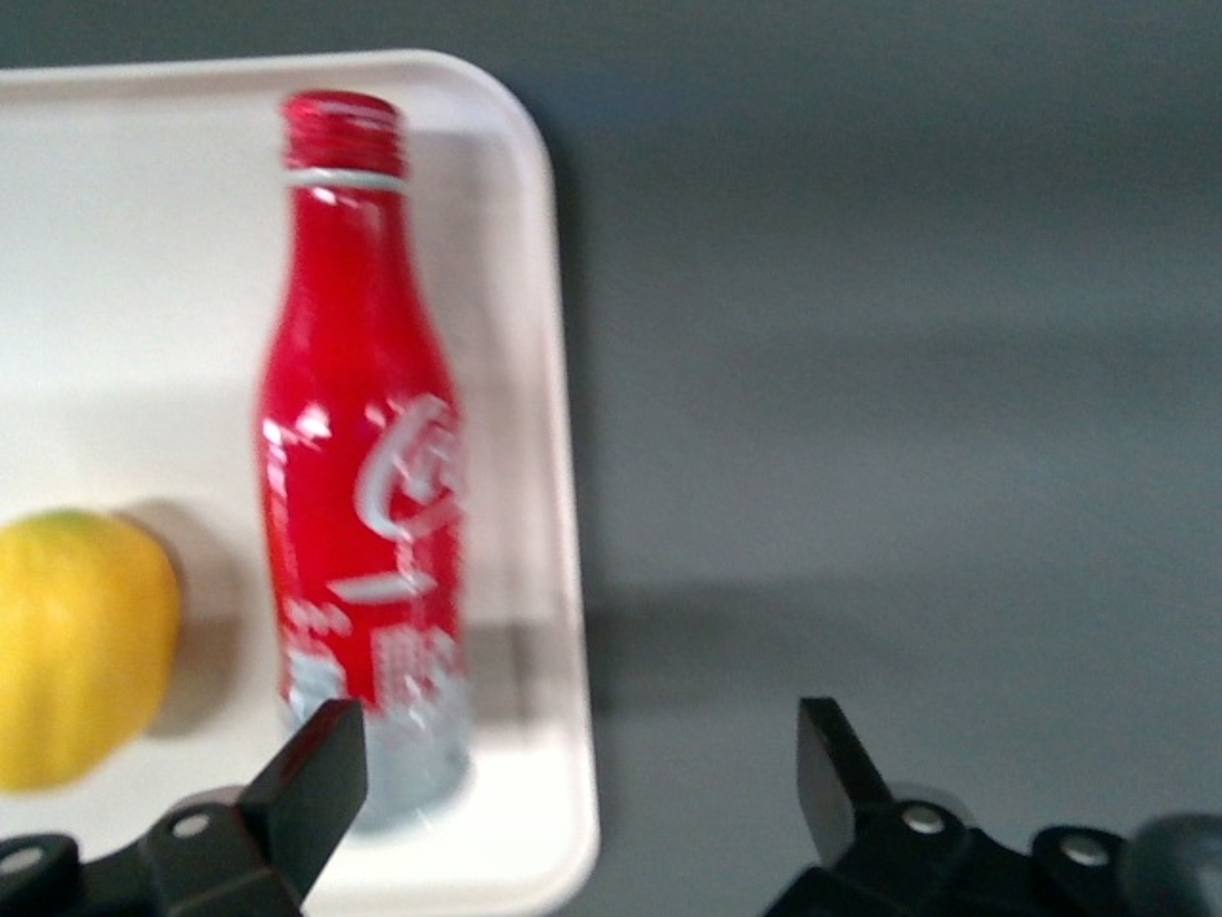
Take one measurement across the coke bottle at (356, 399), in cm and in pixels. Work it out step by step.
Real size ≈ 18.0 cm
Opposite edges: (348, 93), (369, 826)
Size in pixels = √((369 - 348)² + (826 - 93)²) = 733 px
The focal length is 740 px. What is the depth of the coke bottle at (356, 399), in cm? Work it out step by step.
Depth = focal length × real size / size in pixels = 740 × 18.0 / 733 = 18.2 cm
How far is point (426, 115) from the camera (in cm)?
20.6
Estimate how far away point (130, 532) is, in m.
0.215
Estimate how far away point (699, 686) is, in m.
0.244
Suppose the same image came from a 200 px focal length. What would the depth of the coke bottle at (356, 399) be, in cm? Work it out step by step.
Depth = focal length × real size / size in pixels = 200 × 18.0 / 733 = 4.9 cm
